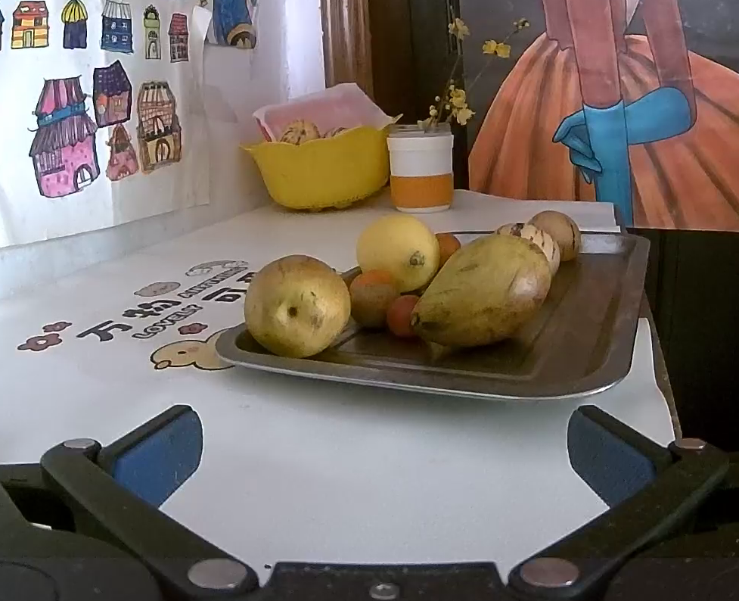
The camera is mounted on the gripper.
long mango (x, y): 485,291
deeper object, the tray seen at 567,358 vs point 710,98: point 710,98
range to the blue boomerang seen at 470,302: not visible
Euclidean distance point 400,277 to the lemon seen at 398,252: 1.6 centimeters
